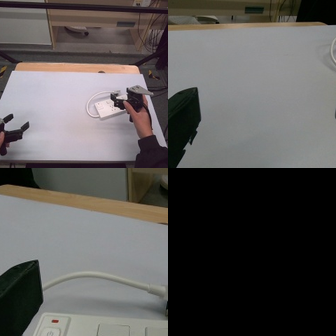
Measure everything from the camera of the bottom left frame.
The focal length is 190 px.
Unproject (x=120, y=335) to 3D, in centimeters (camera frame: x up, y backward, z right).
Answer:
(-7.6, -17.0, 3.3)

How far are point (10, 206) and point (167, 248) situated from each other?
1.229 feet

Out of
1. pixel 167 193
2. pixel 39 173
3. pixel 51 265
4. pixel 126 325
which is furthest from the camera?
pixel 39 173

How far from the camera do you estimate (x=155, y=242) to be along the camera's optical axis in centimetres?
29.7

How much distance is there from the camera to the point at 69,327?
18.8 cm

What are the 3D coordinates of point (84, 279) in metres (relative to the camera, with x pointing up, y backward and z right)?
(-0.037, -0.264, 0.002)

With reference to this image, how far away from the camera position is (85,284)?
25.7 centimetres

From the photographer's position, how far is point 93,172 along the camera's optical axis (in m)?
1.53

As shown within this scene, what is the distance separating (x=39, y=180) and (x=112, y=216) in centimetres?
170.3

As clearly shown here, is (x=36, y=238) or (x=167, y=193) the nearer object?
(x=36, y=238)

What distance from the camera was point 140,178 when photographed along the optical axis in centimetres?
154.3

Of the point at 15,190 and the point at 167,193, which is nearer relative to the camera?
the point at 15,190

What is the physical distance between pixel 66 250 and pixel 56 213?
0.13 metres

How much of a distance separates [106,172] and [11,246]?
1.30 m

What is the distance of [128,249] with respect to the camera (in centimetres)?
29.5

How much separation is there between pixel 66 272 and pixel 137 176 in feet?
4.70

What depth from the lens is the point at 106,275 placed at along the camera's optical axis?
201 millimetres

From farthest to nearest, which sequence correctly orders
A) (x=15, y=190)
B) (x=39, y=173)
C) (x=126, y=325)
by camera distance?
(x=39, y=173)
(x=15, y=190)
(x=126, y=325)

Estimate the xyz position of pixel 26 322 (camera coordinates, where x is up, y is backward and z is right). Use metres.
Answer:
(-0.029, -0.083, -0.023)

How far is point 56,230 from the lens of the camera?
0.37m

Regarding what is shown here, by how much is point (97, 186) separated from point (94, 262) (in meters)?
1.42

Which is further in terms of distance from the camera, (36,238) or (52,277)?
(36,238)

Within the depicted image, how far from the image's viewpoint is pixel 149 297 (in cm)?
22.2
